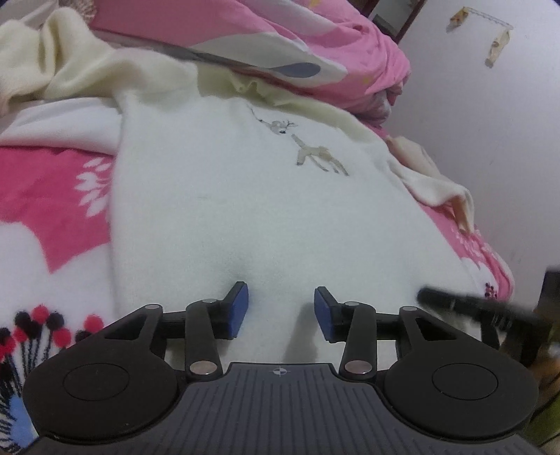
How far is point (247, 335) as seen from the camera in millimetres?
133

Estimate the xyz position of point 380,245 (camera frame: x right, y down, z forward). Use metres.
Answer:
(0.101, 0.012, 0.253)

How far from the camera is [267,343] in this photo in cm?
13.4

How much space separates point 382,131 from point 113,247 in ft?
3.30

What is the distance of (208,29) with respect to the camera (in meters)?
0.29

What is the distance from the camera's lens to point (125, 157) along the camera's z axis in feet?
0.55

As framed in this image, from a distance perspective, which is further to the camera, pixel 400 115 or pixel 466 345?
pixel 400 115

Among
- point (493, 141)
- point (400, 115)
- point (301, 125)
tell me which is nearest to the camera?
point (301, 125)

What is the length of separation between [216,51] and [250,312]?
383 mm

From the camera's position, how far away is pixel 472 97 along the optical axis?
3.810 feet

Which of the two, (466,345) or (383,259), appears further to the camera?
(383,259)

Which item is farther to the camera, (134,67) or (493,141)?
(493,141)

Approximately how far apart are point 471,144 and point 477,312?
5.122 ft

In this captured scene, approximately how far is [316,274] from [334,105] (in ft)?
1.75

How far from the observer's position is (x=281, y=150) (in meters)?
0.31

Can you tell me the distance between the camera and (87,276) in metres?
0.11

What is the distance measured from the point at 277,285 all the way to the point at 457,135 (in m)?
1.70

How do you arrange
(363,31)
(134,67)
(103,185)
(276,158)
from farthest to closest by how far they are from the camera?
1. (363,31)
2. (276,158)
3. (134,67)
4. (103,185)

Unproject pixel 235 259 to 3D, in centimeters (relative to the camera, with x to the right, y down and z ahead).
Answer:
(-3.0, 1.6, 16.6)

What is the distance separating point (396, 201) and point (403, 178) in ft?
0.51

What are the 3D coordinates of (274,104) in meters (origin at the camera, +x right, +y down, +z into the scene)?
(-0.013, -0.237, 0.440)

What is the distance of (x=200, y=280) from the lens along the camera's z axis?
14.3 cm

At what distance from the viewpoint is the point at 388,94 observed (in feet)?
2.84
